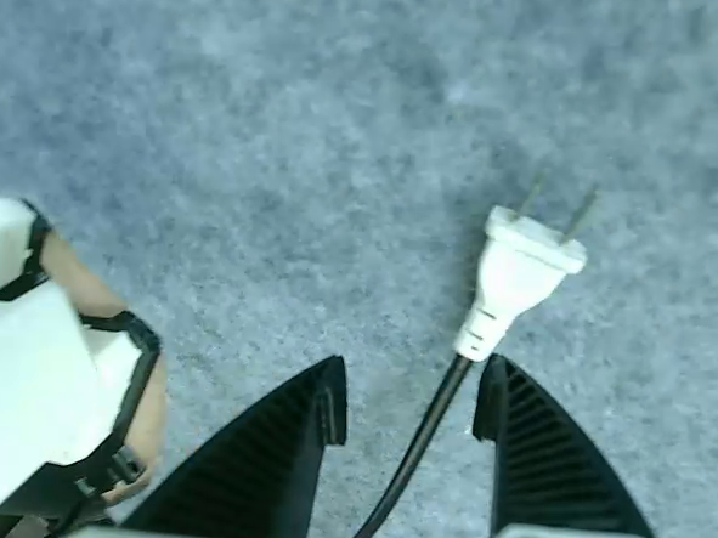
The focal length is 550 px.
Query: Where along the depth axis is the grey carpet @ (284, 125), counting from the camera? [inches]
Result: ~5.5 in.
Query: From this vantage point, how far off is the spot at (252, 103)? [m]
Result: ~0.140 m.
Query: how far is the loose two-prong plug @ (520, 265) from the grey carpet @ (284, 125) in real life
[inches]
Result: ~2.7 in.
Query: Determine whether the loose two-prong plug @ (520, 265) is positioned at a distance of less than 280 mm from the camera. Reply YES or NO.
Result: YES.
